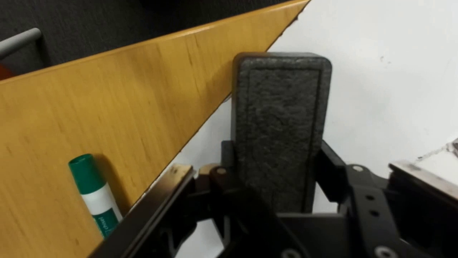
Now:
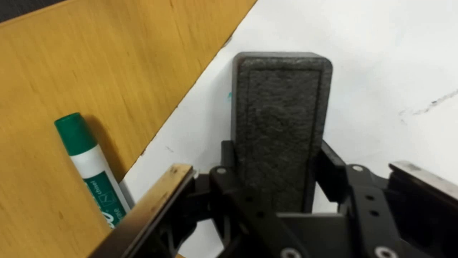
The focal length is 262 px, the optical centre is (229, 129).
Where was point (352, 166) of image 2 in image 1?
on the gripper
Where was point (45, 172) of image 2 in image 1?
[56, 200]
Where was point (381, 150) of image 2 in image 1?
hidden
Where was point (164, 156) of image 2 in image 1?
hidden
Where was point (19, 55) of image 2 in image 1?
[49, 97]
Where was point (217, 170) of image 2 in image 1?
on the gripper
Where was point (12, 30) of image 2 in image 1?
[46, 76]
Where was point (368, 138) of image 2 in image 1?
hidden
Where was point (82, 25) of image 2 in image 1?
[108, 77]
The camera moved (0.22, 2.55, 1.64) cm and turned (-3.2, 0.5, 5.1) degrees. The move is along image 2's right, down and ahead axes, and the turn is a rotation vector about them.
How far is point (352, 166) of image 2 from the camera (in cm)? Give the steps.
Same point in image 1: it moves with the camera, so can't triangulate
Estimated depth ≈ 12.8 cm
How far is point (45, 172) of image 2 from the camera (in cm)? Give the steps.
Same point in image 1: (56, 200)
Lens distortion: small
With the camera's turn undone = (56, 200) rotated by (3.2, -0.5, -5.1) degrees = (62, 200)
Disparity in y = 200 − 172 = 28 px
Pixels from centre = 200 − 129 = 71 px
Depth = (focal length × move down − pixels from centre × move ahead) / disparity = (262 × 2.55 − 71 × 1.64) / 28 = (668.1 − 116.44) / 28 = 551.66 / 28 = 19.7 cm
